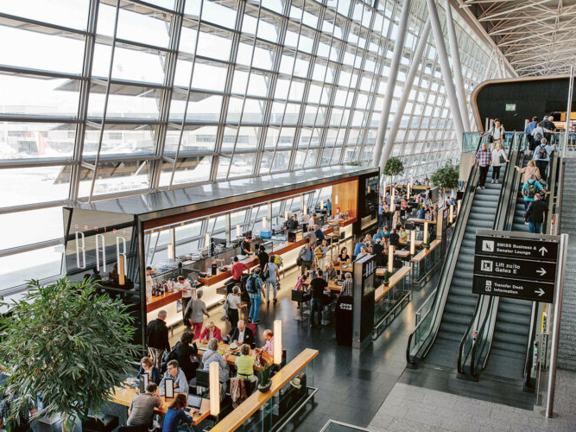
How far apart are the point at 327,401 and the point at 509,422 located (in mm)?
2698

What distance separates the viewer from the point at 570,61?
218ft

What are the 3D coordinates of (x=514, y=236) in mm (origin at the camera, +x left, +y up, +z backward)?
(-3336, -299, -7251)

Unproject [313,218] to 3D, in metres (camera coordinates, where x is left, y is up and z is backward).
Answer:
(-0.96, -0.08, -18.81)

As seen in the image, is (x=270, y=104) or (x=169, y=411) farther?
(x=270, y=104)

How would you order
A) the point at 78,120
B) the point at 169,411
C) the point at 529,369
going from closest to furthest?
the point at 169,411 → the point at 529,369 → the point at 78,120

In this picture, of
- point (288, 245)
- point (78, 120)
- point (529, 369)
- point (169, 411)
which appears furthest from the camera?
point (288, 245)

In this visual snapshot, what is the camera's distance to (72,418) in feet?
16.8

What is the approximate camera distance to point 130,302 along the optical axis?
862 centimetres

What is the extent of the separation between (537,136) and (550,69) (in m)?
69.4

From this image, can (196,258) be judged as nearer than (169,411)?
No

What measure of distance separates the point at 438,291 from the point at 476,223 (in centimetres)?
295

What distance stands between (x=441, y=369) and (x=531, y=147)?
367 inches

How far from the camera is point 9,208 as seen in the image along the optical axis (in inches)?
389

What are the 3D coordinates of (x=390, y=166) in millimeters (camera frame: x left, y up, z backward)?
(-5599, 2704, -26847)

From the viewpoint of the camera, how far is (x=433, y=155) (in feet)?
130

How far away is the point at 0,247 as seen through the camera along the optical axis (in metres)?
9.80

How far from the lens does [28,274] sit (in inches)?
427

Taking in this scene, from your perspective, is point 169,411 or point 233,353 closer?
point 169,411

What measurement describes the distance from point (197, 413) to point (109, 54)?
28.5 feet

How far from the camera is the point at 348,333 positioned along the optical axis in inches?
406

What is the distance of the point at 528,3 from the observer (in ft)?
119

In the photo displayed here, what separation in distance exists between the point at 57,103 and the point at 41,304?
7568 mm
